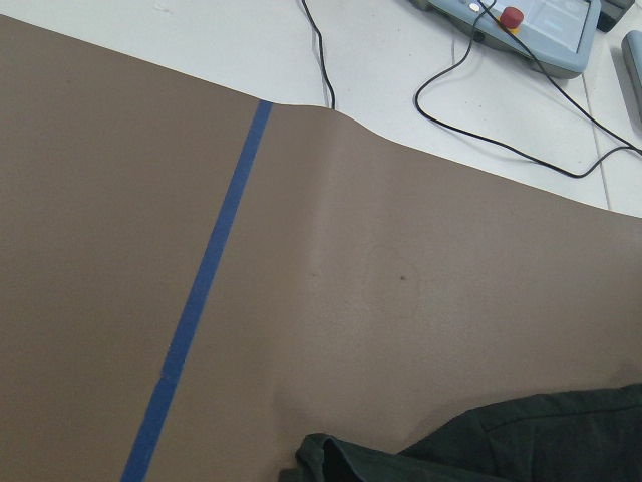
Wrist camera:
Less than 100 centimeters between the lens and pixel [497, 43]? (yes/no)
yes
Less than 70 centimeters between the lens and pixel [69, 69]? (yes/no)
yes
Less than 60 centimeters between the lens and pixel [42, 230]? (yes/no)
yes
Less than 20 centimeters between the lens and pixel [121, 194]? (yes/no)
no
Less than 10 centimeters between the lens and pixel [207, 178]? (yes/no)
no
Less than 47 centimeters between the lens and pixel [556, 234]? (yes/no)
yes
